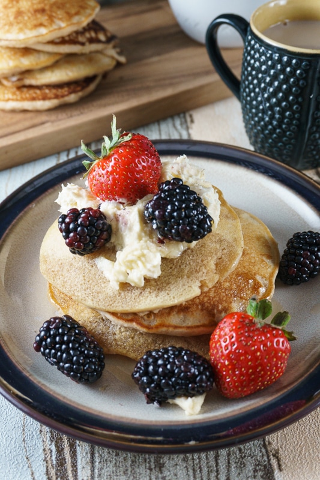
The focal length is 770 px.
<question>Depth to the stack of pancakes on plate located at (169, 293), please. [millimetres] Answer in JSON.</question>
<answer>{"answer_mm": 322}</answer>
<question>What's the distance between the golden brown pancake located at (191, 311) and the dark blackberry located at (172, 374)? [millimetres] Answer in JSON.</question>
<answer>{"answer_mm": 39}</answer>
<question>Depth comparison between the spot at (83, 70) and the strawberry located at (249, 350): which is farther? Answer in JSON.</question>
<answer>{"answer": "spot at (83, 70)"}</answer>
<question>If I'm looking through this camera, how far away is the dark blackberry located at (172, 374)? [millimetres] Answer in JSON.</question>
<answer>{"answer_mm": 295}</answer>
<question>The white cream topping located at (136, 227) is how far from the camera? [millimetres] Answer in JSON.</question>
<answer>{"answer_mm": 321}</answer>
<question>depth check: the mug handle located at (217, 50) vs the golden brown pancake located at (191, 311), which is farther
Answer in JSON.</question>
<answer>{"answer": "mug handle"}</answer>
<question>distance the stack of pancakes on plate located at (169, 293) and the mug handle located at (217, 50)
[millimetres] Answer in JSON.</question>
<answer>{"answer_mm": 194}</answer>
<question>What is the depth value of the spot at (227, 269)? [millimetres] Answer in JSON.</question>
<answer>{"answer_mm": 333}</answer>
